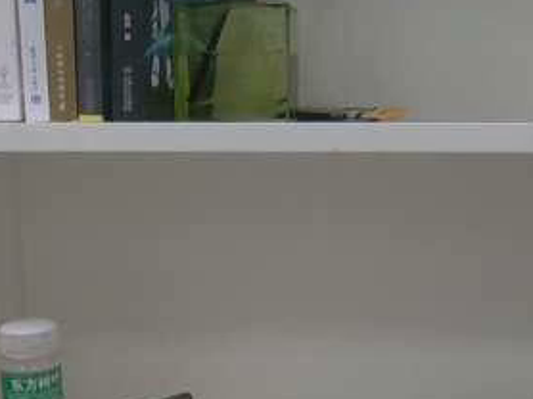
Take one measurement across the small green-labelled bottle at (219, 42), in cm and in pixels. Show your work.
Real size ≈ 9.1 cm
Edge pixels: (175, 42), (294, 42)
Size in pixels = 294 − 175 = 119 px
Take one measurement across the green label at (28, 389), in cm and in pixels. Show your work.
Real size ≈ 3.9 cm
Edge pixels: (3, 392), (62, 385)
Size in pixels = √((62 − 3)² + (392 − 385)²) = 59 px
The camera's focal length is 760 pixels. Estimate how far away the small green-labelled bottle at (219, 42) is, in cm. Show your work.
Distance = focal length × real size / size in pixels = 760 × 9.1 / 119 = 58.1 cm
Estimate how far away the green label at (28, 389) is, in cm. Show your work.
Distance = focal length × real size / size in pixels = 760 × 3.9 / 59 = 50.2 cm
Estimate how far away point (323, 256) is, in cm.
72.5
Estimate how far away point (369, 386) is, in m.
0.741
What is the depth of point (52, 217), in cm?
73.2
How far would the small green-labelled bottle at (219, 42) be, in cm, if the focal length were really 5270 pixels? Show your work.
Distance = focal length × real size / size in pixels = 5270 × 9.1 / 119 = 403.0 cm
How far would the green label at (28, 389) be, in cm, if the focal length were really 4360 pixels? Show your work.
Distance = focal length × real size / size in pixels = 4360 × 3.9 / 59 = 288.2 cm
